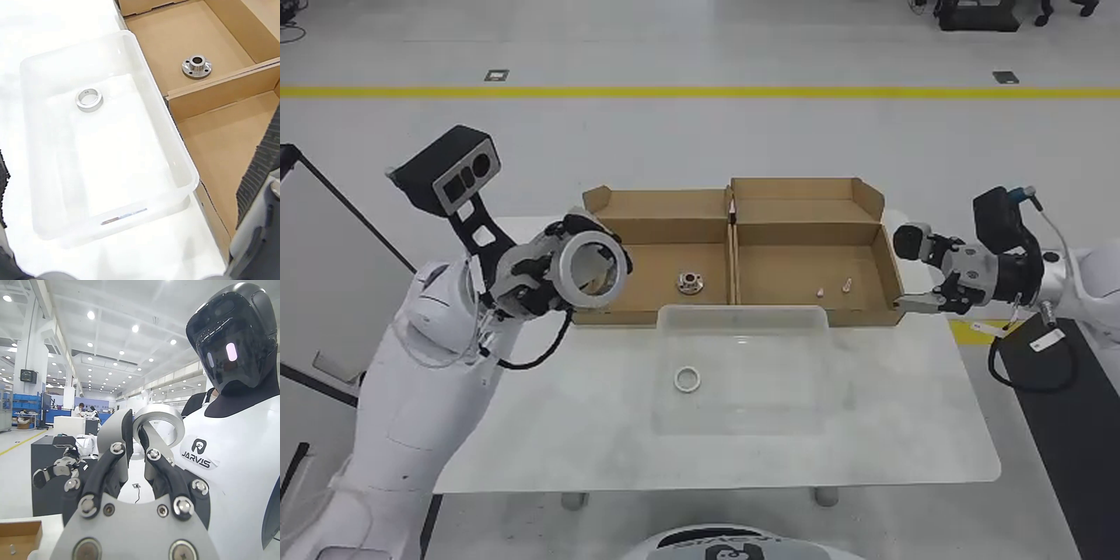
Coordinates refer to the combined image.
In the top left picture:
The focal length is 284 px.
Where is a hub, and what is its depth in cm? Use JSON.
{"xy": [195, 66], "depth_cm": 52.7}
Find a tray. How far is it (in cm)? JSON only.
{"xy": [163, 106], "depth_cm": 38.8}
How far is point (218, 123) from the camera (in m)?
0.473
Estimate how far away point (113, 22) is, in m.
0.643
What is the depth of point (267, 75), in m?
0.466
